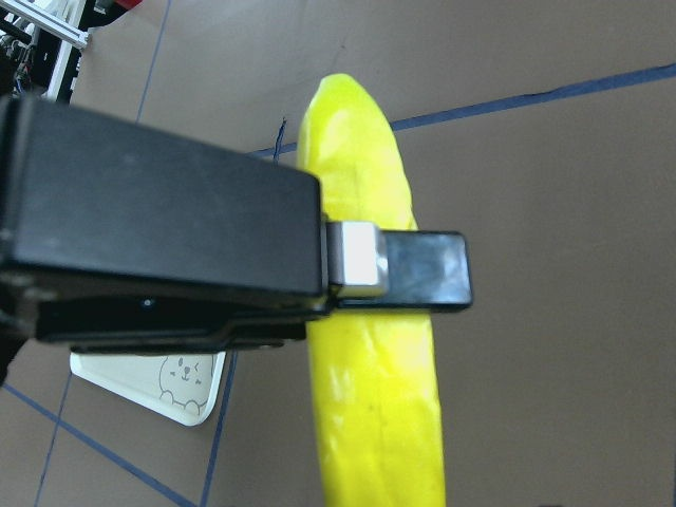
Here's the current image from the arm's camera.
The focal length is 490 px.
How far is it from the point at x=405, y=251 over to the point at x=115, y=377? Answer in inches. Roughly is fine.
26 inches
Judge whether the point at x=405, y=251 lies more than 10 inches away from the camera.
No
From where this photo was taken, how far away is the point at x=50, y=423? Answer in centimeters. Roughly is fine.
77 centimeters
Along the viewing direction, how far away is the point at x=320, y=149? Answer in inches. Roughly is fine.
5 inches
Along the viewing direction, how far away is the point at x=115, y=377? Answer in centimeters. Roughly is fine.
67 centimeters
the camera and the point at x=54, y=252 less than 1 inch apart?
No
